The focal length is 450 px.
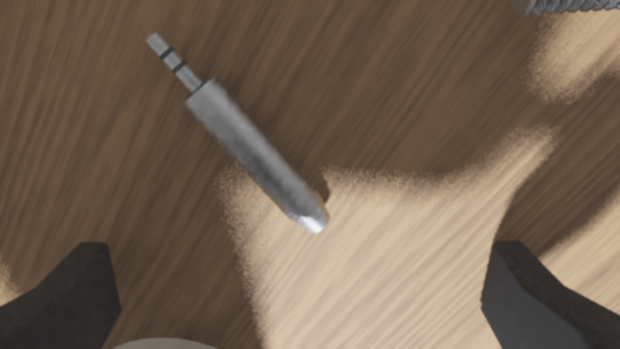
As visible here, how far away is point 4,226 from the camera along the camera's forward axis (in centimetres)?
11.8

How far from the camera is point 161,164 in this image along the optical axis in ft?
0.355

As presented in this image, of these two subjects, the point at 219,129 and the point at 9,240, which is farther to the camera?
the point at 9,240

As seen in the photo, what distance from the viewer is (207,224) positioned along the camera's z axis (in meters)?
0.115

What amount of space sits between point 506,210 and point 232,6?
0.257 feet

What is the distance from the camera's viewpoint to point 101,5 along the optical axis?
93 millimetres

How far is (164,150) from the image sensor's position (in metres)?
0.107

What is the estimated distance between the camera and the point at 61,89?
0.332 ft

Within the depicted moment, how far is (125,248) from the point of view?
0.392 ft

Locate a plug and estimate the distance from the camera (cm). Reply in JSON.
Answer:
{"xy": [246, 141], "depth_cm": 9.5}

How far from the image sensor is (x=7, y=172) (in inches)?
4.37

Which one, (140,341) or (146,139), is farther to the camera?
(140,341)

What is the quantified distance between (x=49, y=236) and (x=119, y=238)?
0.019 meters

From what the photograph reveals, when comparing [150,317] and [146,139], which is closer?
[146,139]

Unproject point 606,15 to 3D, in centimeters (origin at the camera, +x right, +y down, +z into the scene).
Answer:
(5.9, -3.2, 8.9)

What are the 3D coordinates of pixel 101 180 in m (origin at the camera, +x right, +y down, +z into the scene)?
(-0.051, 0.002, 0.111)

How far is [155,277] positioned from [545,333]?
96 millimetres
